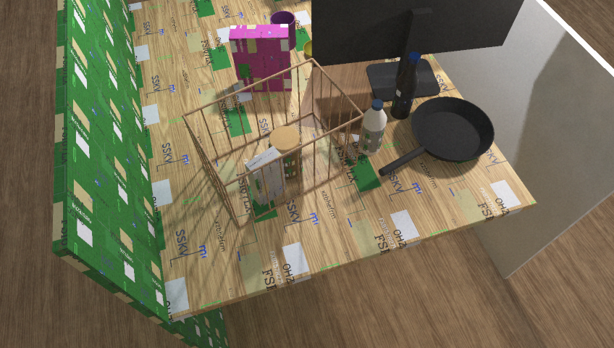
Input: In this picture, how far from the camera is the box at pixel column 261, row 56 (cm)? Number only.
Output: 122
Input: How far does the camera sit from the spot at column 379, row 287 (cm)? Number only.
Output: 190
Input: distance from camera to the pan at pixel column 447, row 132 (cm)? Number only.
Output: 124
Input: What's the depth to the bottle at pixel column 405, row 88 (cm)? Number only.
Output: 116
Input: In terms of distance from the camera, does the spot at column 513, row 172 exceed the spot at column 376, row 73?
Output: nope
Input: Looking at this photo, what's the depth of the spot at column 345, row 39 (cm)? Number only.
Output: 118
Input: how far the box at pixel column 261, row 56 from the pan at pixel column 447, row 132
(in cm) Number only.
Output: 61
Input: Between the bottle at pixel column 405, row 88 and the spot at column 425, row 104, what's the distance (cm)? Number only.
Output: 13
